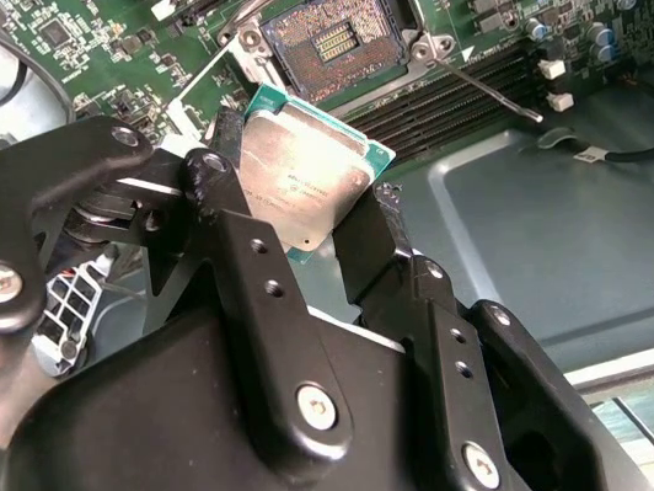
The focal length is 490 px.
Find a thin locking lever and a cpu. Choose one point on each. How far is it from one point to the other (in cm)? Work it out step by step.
Thin locking lever: at (489, 91), depth ≈ 25.5 cm
Cpu: at (305, 176), depth ≈ 14.5 cm
Offset in the image plane ≈ 11.7 cm
Depth offset = 25.5 − 14.5 = 11.0 cm
Total distance = √(offset in the image plane² + depth offset²) = √(11.7² + 11.0²) = 16.1 cm
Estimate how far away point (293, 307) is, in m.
0.080
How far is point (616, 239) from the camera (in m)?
0.198
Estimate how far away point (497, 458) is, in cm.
7.0
